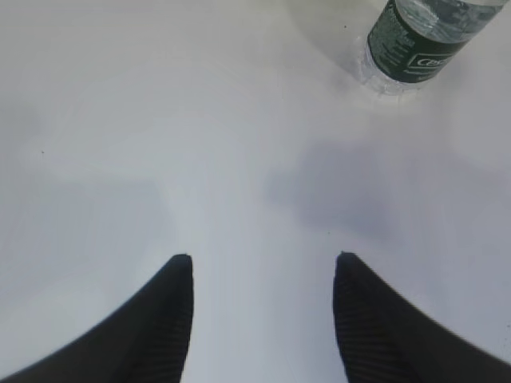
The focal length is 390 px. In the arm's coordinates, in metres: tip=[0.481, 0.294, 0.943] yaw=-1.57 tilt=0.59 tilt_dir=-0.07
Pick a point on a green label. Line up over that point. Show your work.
Green label: at (407, 56)
Where the gripper would land: (249, 272)
Gap right in the picture ≈ 0.103 m
Gap up in the picture ≈ 0.143 m
Picture right, in the arm's axes = (cos(yaw), sin(yaw)) = (cos(-1.57), sin(-1.57)) = (0.001, -1.000)
Picture up, in the arm's axes = (-sin(yaw), cos(yaw)) = (1.000, 0.001)
Move = gap right * picture right + gap up * picture up = 0.103 * (0.001, -1.000) + 0.143 * (1.000, 0.001) = (0.143, -0.103) m
Target = tip + move = (0.481, 0.294) + (0.143, -0.103) = (0.624, 0.191) m
Distance to move = sqrt(0.143^2 + (-0.103)^2) = 0.176 m
Lined up to begin with (within 0.02 m)? 0.176 >= 0.02, so no
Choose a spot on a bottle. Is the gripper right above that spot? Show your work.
Bottle: at (416, 36)
Where the gripper would land: (249, 272)
Gap right in the picture ≈ 0.100 m
Gap up in the picture ≈ 0.146 m
Picture right, in the arm's axes = (cos(yaw), sin(yaw)) = (cos(-1.57), sin(-1.57)) = (0.001, -1.000)
Picture up, in the arm's axes = (-sin(yaw), cos(yaw)) = (1.000, 0.001)
Move = gap right * picture right + gap up * picture up = 0.100 * (0.001, -1.000) + 0.146 * (1.000, 0.001) = (0.146, -0.100) m
Target = tip + move = (0.481, 0.294) + (0.146, -0.100) = (0.627, 0.194) m
Distance to move = sqrt(0.146^2 + (-0.100)^2) = 0.177 m
Lined up (within 0.02 m)? 0.177 >= 0.02, so no
